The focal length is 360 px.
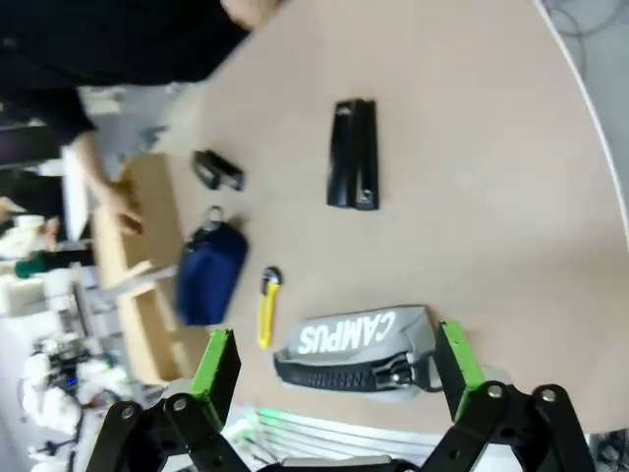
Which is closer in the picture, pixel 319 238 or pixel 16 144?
pixel 319 238

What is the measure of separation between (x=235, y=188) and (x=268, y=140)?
0.102m

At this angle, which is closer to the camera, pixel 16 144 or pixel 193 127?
pixel 193 127

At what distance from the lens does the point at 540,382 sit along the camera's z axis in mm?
279

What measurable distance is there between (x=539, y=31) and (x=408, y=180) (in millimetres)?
199

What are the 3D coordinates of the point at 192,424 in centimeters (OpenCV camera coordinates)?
(-3.4, 5.1, 8.9)

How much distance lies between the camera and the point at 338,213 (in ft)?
1.384

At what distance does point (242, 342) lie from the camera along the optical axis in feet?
2.041

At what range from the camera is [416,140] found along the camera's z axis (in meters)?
0.336

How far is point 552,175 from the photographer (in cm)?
25.1

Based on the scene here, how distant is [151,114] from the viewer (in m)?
2.677

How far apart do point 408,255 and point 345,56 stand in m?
0.237

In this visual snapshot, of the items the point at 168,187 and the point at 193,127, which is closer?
the point at 193,127

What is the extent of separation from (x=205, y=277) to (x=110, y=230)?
0.457 meters

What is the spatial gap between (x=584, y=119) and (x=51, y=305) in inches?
257.34

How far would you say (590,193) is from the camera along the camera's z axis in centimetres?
23.1

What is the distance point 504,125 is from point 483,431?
0.910 feet

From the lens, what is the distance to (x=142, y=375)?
857mm

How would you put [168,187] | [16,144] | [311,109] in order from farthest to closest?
1. [16,144]
2. [168,187]
3. [311,109]

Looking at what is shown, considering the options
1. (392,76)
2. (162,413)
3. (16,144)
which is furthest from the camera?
(16,144)

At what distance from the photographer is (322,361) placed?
387 mm

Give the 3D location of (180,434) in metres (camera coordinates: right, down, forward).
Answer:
(-0.037, 0.052, 0.085)

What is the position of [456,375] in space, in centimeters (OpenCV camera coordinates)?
(4.8, 4.4, 10.8)
